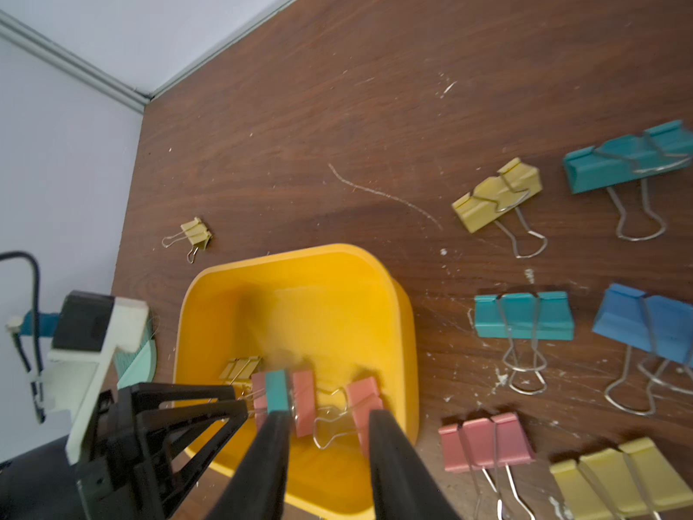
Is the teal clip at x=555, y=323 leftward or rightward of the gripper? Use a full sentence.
Horizontally, the teal clip at x=555, y=323 is offset from the gripper to the right.
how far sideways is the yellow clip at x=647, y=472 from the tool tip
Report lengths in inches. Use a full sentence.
Taken left-right from the claw, the yellow clip at x=647, y=472 is located 6.8 inches to the right.
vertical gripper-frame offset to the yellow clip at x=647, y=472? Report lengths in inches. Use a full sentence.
On the wrist cam picture, the yellow clip at x=647, y=472 is away from where the fingers aim, vertically, by 2.7 inches down.
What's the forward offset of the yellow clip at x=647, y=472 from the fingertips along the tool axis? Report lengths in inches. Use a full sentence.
The approach-axis offset between the TCP and the yellow clip at x=647, y=472 is 1.1 inches.
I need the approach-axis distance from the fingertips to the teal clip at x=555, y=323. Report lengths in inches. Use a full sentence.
Along where the gripper points, the separation between its tips and the teal clip at x=555, y=323 is 3.0 inches.
